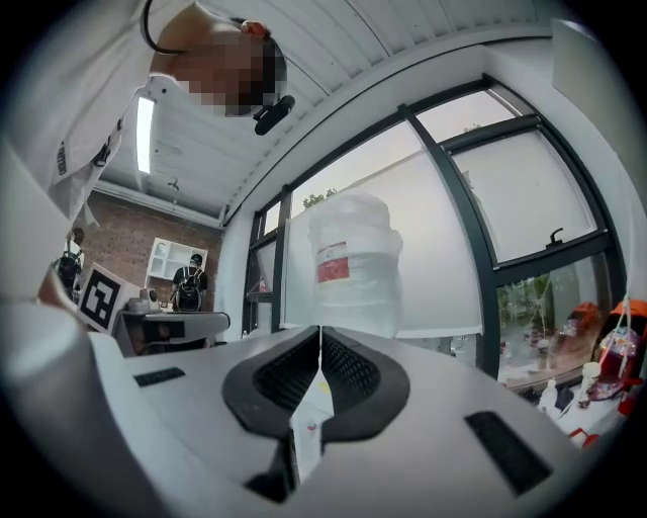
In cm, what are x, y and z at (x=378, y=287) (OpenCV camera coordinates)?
(13.4, 7.7, 35.5)

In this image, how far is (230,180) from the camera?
83.94 inches

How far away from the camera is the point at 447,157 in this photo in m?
0.684

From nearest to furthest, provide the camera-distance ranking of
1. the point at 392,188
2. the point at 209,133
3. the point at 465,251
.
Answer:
the point at 465,251 → the point at 392,188 → the point at 209,133

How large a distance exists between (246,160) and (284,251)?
1443 mm

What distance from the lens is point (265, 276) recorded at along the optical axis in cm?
206.1

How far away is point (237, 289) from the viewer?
2.078 m

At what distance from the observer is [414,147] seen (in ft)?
3.042

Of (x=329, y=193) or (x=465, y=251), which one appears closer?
(x=465, y=251)

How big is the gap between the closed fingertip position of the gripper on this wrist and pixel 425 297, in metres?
0.897

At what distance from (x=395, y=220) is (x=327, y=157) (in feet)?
3.817

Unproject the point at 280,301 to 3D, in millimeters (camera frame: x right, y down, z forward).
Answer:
(-454, 484, 1546)

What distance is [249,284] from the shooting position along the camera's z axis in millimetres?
2185

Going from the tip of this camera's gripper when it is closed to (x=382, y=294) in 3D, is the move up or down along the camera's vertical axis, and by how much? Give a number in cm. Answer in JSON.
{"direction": "down", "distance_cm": 4.2}

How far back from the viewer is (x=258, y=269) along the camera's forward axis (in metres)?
2.244

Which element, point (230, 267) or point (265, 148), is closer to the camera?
point (265, 148)

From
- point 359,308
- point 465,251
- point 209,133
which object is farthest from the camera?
point 209,133

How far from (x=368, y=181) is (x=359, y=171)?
19.3 centimetres

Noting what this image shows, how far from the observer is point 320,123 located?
126.0cm

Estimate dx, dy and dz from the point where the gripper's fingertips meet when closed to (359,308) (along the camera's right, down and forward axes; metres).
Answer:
(0.092, 0.071, 0.243)

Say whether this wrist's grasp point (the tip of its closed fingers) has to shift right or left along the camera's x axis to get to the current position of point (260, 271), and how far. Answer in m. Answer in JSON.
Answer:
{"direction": "left", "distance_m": 0.937}

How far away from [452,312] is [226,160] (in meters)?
2.863

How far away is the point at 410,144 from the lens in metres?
0.956

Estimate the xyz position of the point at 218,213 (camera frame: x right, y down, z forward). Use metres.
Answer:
(-2.322, -0.935, 2.951)

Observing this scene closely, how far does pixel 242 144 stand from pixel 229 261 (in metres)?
1.691

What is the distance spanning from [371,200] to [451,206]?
26.97 inches

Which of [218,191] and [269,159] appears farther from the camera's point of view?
[218,191]
